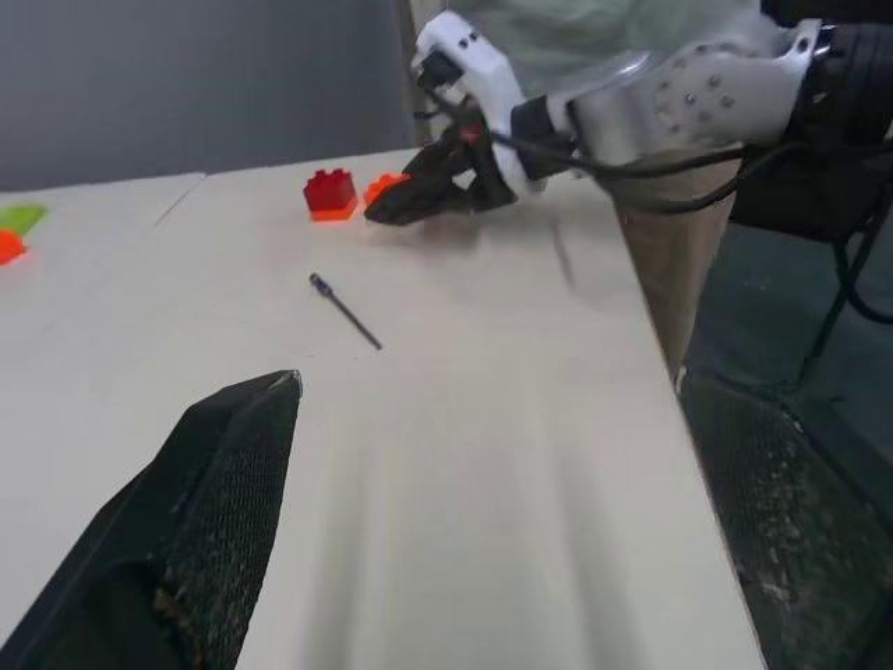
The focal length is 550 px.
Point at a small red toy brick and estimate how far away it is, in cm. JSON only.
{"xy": [329, 194], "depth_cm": 40.9}
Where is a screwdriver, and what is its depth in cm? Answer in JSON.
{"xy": [324, 289], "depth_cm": 33.7}
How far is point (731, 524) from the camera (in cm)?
8.3
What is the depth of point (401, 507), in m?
0.217
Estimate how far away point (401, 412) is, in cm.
25.6
